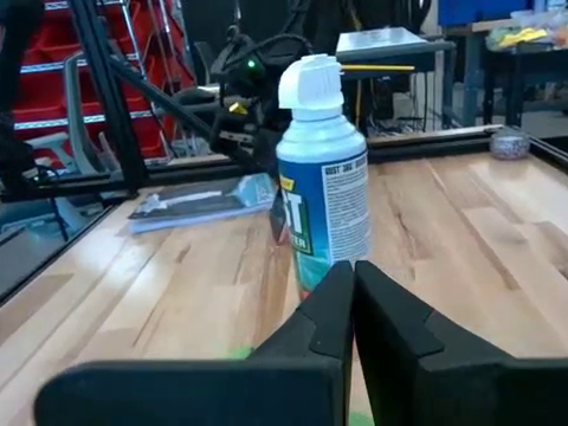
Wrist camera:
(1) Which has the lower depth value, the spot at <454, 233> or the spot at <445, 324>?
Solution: The spot at <445, 324>.
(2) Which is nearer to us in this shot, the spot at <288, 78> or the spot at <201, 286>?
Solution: The spot at <288, 78>.
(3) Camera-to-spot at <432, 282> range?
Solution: 358mm.
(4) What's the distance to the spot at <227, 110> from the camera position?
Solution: 538mm.
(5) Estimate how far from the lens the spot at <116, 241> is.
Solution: 557mm.
